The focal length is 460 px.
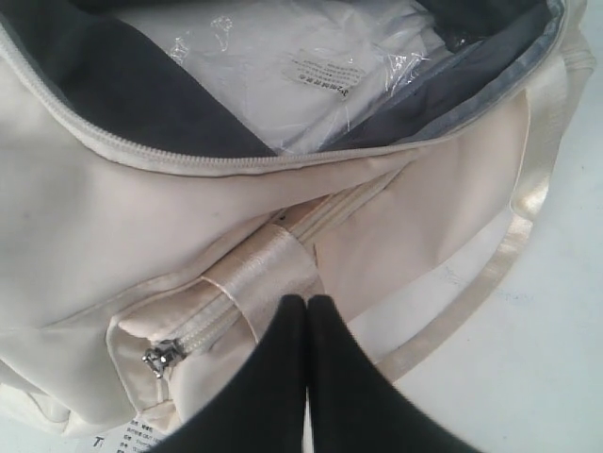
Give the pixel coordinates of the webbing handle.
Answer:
[273,268]

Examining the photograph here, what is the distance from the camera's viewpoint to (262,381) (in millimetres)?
78

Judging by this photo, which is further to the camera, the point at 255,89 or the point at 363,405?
the point at 255,89

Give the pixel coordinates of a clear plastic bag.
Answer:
[284,85]

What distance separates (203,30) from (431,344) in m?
0.282

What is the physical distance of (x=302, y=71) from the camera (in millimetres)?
355

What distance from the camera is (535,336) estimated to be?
0.339 m

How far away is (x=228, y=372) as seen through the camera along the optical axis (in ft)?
0.517

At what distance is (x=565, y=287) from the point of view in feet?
1.182

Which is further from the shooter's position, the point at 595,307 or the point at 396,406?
the point at 595,307

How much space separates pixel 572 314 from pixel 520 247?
6.0 cm

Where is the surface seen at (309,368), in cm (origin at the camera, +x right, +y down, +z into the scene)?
(0.2, 3.2, 9.1)

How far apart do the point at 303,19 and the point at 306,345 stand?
0.334m

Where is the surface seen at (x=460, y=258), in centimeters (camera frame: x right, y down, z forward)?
(12.3, 4.1, 35.8)

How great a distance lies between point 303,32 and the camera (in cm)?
37.1

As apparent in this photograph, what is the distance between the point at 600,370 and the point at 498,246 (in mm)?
109

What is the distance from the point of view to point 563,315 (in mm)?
350

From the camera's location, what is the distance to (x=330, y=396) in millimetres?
74

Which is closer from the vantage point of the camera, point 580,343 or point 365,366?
point 365,366
